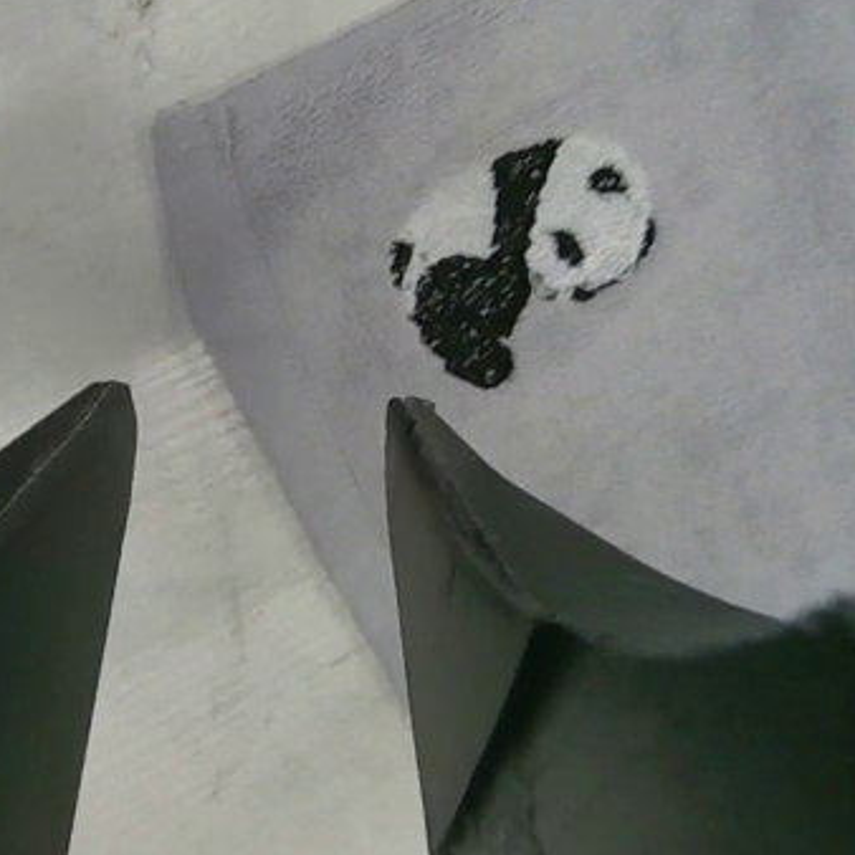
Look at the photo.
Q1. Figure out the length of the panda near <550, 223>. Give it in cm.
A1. 6.2 cm

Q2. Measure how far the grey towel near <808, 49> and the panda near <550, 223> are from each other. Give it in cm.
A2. 7.5 cm

